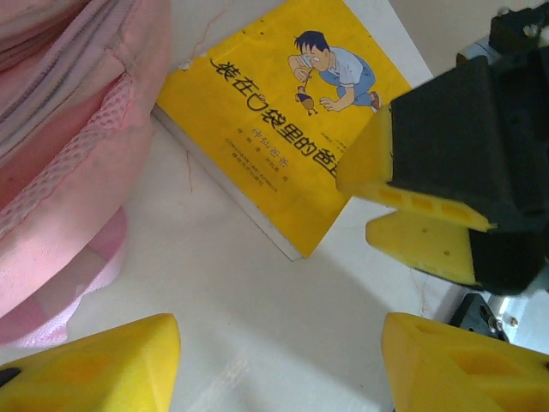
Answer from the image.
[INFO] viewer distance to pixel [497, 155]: 10 centimeters.
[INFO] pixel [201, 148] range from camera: 20 centimeters.
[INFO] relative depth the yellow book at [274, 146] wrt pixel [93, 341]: 15 centimeters.
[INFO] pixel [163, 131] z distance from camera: 21 centimeters.
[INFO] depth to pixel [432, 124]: 12 centimeters.
